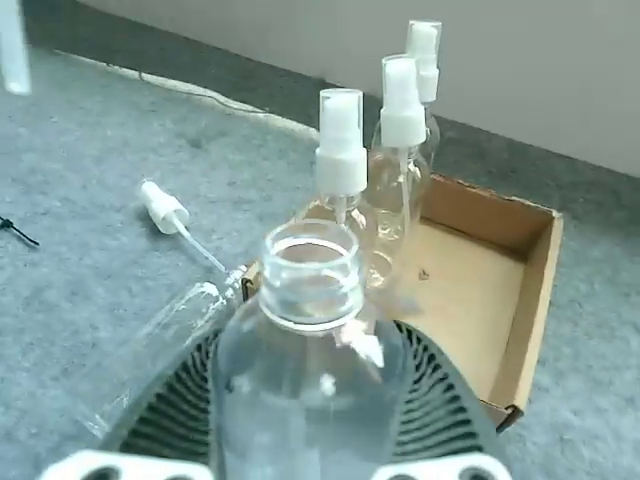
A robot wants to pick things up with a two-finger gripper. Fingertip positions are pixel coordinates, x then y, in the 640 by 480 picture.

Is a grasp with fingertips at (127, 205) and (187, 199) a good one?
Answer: Yes

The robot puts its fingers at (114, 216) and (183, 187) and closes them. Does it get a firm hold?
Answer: Yes

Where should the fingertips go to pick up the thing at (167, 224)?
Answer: [[134, 228], [185, 201]]

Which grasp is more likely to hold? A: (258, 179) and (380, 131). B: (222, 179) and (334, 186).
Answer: A

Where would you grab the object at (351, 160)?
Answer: [[289, 161], [388, 172]]

